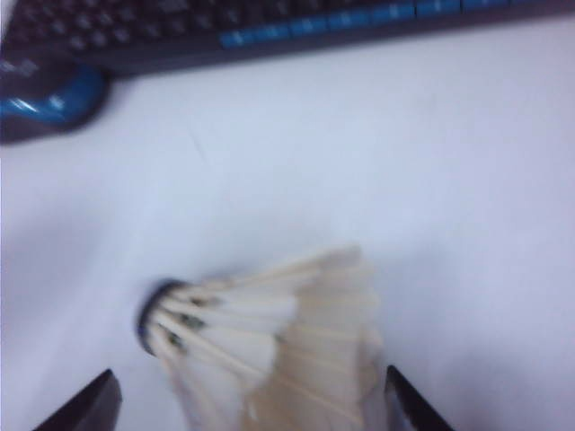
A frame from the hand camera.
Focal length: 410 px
Moving straight along its axis, the tool tip reaches the level of the badminton at pixel (270, 345) after 33 mm.
